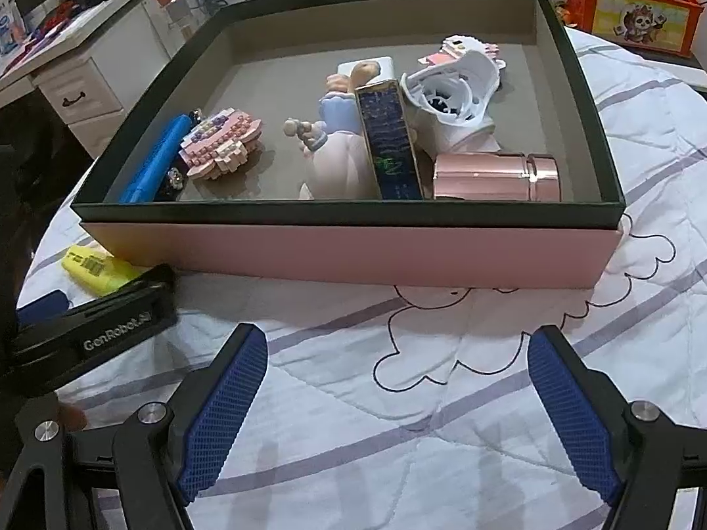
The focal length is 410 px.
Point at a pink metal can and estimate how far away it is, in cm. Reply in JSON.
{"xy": [495, 176], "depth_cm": 15.7}
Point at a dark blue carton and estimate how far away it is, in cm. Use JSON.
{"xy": [393, 140], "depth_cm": 17.3}
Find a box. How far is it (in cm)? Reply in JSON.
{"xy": [351, 252], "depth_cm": 17.0}
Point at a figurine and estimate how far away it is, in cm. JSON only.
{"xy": [338, 144], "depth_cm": 18.7}
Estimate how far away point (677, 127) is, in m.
0.218
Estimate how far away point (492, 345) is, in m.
0.165
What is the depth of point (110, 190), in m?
0.212
